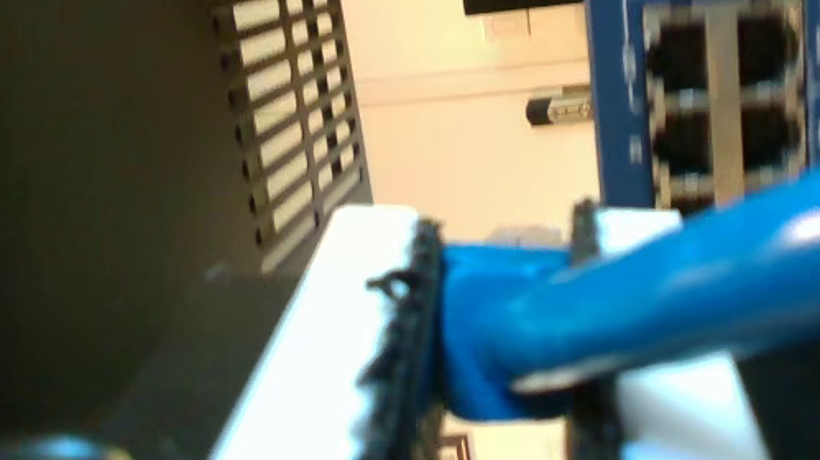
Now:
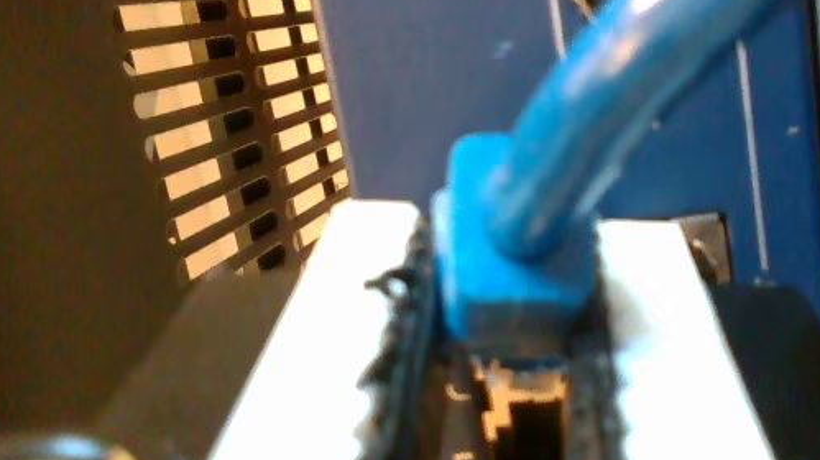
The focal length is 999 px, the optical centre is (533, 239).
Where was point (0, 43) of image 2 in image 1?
out of view
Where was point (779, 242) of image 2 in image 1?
out of view
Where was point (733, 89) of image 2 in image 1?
out of view
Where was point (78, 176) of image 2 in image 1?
[166, 36]
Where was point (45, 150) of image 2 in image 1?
[145, 9]
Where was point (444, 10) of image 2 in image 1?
out of view
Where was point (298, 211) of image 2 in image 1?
[307, 95]
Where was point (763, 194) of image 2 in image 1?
out of view
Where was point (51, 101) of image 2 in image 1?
out of view
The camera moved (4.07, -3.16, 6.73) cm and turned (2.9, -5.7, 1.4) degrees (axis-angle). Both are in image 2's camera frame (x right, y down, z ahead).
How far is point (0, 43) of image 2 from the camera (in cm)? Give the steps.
Same point in image 1: out of view, so can't triangulate
Depth by eye ≈ 27.3 cm
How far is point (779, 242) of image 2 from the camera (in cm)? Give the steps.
Same point in image 1: out of view, so can't triangulate
Depth by eye ≈ 9.0 cm
